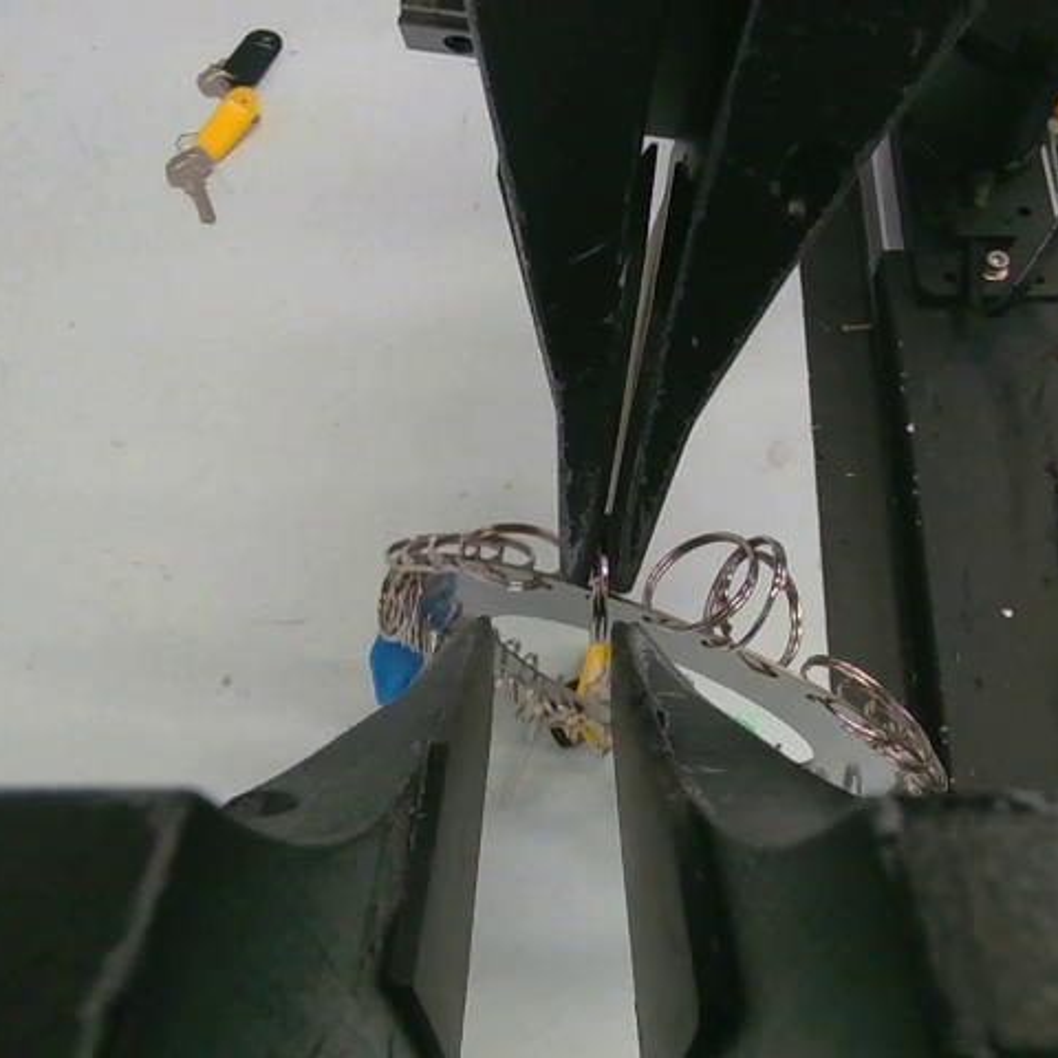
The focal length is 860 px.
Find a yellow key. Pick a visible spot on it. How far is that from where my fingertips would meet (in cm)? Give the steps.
Where the fingertips would meet: pixel (547, 638), depth ≈ 14.9 cm
Yellow key: pixel (239, 109), depth ≈ 47.3 cm
Forward = object depth - fingertip depth = 47.3 - 14.9 = 32.4 cm
Right of the fingertips ≈ -17.5 cm
Down from the fingertips ≈ -25.4 cm
Distance = √(forward² + right² + down²) = √(32.4² + (-17.5)² + (-25.4)²) = 44.7 cm
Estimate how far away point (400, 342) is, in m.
0.420
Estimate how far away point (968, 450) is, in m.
0.381
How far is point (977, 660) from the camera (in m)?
0.346
